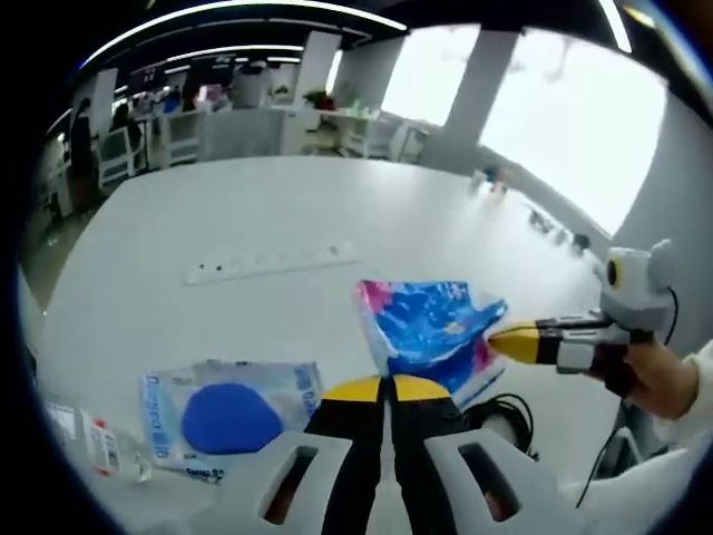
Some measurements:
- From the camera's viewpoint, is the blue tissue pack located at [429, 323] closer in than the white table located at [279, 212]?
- Yes.
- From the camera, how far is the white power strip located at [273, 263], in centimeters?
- 34.7 cm.
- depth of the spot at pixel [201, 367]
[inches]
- 7.4 in.
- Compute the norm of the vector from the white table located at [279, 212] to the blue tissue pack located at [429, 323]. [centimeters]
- 42.1 cm.
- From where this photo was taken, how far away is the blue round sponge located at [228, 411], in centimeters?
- 16.7 cm.
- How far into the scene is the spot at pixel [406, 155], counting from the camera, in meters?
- 2.672 m.
